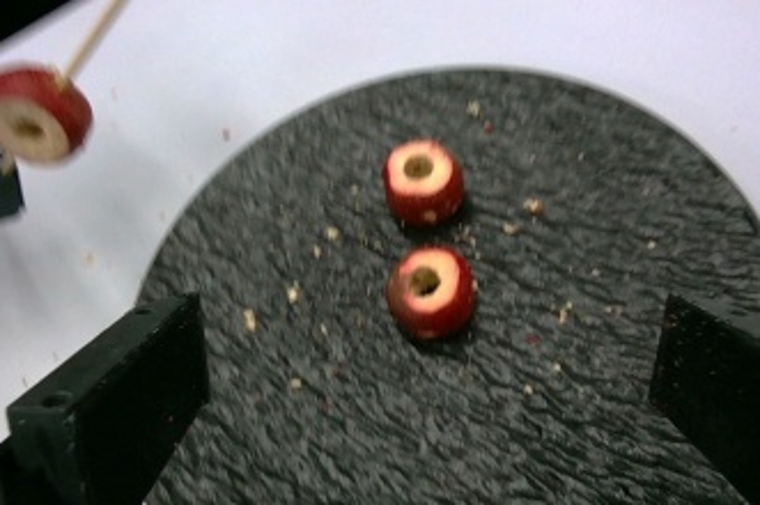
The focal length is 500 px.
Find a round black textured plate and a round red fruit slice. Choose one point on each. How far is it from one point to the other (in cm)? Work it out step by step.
Round black textured plate: pixel (483, 441), depth ≈ 14.4 cm
Round red fruit slice: pixel (421, 168), depth ≈ 18.6 cm
Gap across the image ≈ 8.9 cm
Depth gap = 18.6 − 14.4 = 4.2 cm
Straight-line distance = √(gap across the image² + depth gap²) = √(8.9² + 4.2²) = 9.8 cm
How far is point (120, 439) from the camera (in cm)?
6.6
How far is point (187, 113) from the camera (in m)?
0.285
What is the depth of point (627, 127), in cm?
17.8
